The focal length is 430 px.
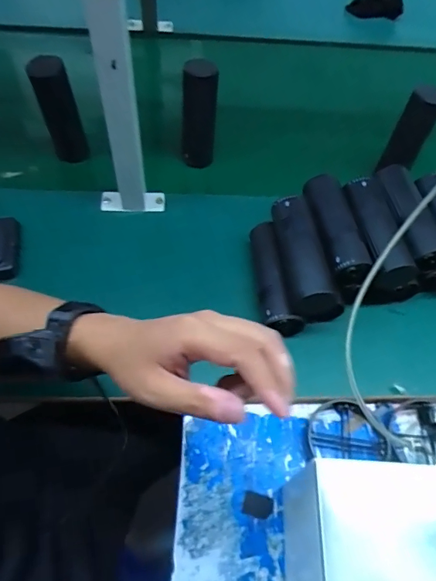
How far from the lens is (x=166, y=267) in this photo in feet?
2.143

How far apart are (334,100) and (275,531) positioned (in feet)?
3.533

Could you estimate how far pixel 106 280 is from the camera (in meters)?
0.629

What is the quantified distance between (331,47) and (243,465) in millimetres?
988

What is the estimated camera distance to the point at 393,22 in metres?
1.103

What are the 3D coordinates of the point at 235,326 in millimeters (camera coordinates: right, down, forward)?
(12, 25, 301)

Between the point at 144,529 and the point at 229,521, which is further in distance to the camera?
the point at 144,529

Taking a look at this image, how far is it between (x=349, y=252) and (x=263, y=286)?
0.398 ft

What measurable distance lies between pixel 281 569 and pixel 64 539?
23.8 centimetres

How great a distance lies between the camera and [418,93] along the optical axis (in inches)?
25.76

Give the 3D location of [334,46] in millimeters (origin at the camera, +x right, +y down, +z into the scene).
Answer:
(283, -592, 1056)

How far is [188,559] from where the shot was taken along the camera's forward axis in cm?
46.5

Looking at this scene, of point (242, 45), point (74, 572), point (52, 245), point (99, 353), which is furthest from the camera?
point (242, 45)

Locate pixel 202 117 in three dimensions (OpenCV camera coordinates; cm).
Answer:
(-2.5, -29.0, 72.9)

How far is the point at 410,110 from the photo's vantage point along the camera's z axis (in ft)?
2.222

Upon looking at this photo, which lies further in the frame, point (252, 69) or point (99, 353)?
point (252, 69)

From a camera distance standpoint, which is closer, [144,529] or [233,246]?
[233,246]

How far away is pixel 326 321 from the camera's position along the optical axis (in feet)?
2.004

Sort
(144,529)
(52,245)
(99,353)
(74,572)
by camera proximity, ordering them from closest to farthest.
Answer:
(99,353)
(74,572)
(52,245)
(144,529)

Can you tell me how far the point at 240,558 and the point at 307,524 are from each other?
8.2 cm

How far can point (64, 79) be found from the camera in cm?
60.7

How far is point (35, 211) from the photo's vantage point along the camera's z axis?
0.665 metres

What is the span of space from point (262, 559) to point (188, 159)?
0.597m
